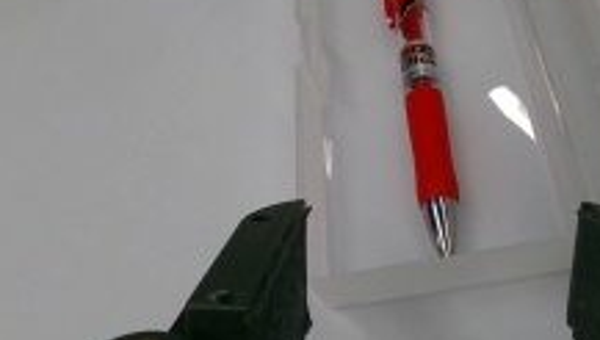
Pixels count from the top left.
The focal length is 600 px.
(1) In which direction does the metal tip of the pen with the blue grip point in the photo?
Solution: The pen's grip is red rather than blue, and its metal tip points towards the bottom of the photo.
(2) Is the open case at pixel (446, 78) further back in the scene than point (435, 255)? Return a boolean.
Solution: True
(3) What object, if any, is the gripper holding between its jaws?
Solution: Nothing is being held.
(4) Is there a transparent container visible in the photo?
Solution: Yes, a transparent container is visible.
